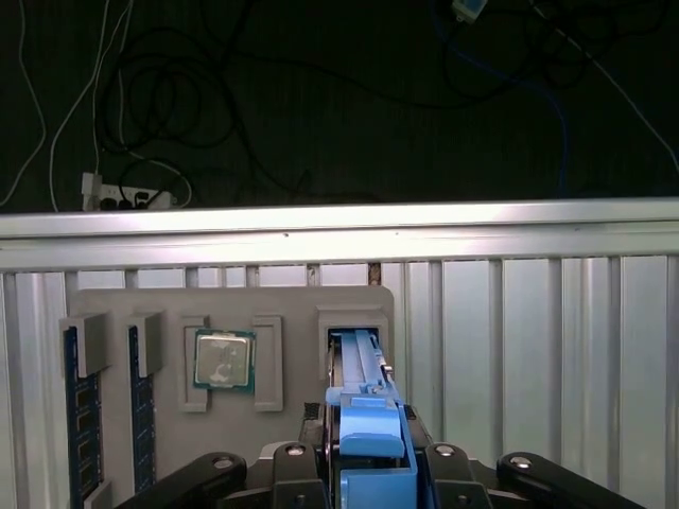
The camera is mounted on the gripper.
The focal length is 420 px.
To grasp the square silver processor chip, the gripper must open about 3cm.
The segment joining the grey moulded holder tray near (x=288, y=302) and the square silver processor chip near (x=224, y=360) has a length of 5cm.
Comparing the disk and the ribbed aluminium tabletop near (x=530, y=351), the more distant object is the ribbed aluminium tabletop.
